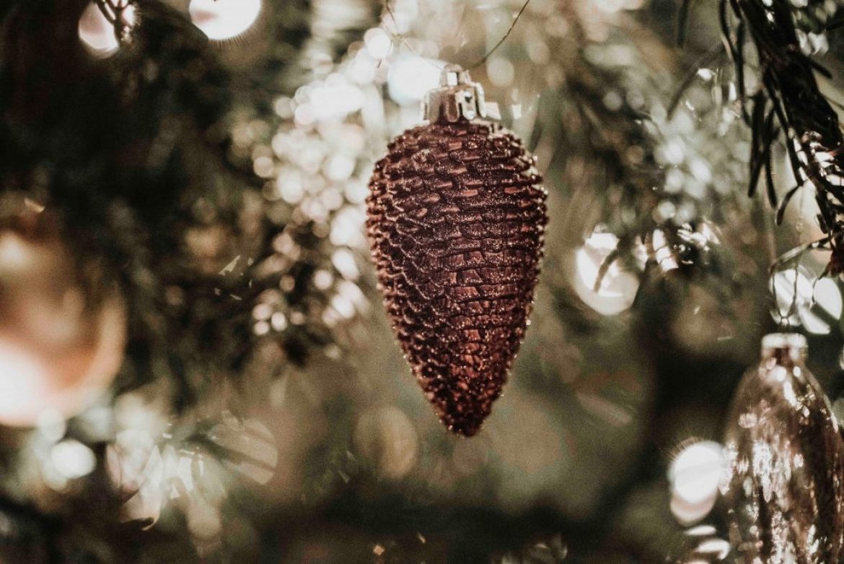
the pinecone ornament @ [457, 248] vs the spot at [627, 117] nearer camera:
pinecone ornament @ [457, 248]
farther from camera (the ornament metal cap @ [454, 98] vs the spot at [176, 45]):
spot at [176, 45]
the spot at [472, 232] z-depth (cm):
29.5
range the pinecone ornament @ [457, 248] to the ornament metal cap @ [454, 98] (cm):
4.1
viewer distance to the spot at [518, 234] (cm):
30.1
